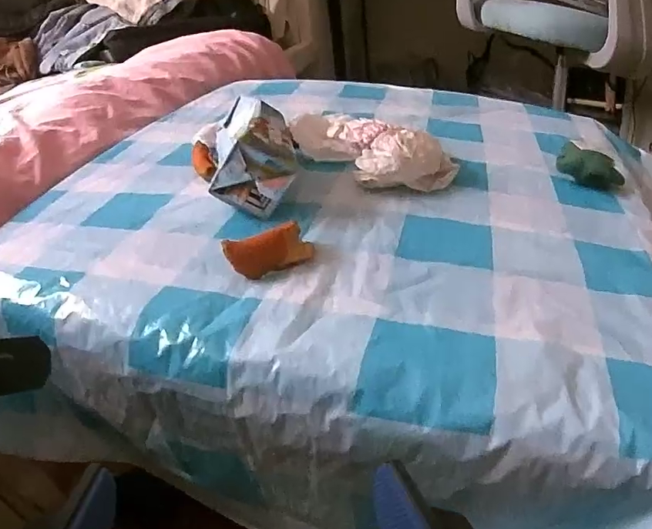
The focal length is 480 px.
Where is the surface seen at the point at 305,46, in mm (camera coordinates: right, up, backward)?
(-30, 544, -1093)

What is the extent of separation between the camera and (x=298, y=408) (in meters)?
0.19

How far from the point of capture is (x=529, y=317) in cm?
21.7

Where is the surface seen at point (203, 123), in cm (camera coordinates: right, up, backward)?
(-12.7, 15.8, -49.4)

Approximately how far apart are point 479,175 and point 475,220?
0.08 meters

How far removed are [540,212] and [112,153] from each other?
38.7 cm

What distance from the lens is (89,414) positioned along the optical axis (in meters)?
0.31

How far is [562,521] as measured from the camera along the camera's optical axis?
0.557 feet

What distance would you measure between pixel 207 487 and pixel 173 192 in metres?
0.22

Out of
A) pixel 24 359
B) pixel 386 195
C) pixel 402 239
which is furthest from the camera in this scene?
pixel 386 195

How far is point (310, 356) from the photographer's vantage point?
0.20m

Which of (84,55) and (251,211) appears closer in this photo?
(251,211)

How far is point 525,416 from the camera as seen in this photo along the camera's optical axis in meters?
0.17

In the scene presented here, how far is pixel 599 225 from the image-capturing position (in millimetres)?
299

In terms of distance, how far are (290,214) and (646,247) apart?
247 mm

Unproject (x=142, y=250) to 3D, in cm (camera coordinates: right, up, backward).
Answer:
(-11.2, 1.1, -27.9)

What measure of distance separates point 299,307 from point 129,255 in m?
0.12

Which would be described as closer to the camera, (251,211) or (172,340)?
(172,340)

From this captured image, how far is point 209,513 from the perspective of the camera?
1.705 ft

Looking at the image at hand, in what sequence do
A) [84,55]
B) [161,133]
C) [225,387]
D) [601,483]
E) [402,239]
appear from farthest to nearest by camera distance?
1. [84,55]
2. [161,133]
3. [402,239]
4. [225,387]
5. [601,483]

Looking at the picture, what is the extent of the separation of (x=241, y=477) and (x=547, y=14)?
0.88m

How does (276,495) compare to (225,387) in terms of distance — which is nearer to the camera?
(225,387)

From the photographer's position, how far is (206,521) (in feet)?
1.67
